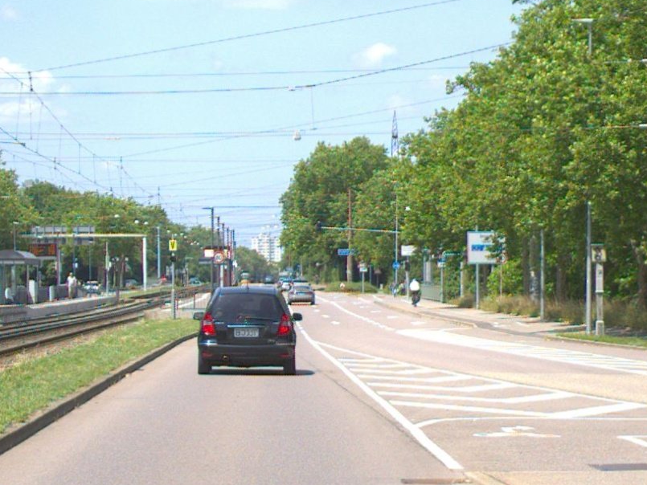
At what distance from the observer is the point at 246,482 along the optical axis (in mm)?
20849

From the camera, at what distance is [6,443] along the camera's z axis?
23.9 m

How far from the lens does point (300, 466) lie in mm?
22845

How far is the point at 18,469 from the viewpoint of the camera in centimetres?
2242

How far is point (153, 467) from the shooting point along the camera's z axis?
22694 millimetres
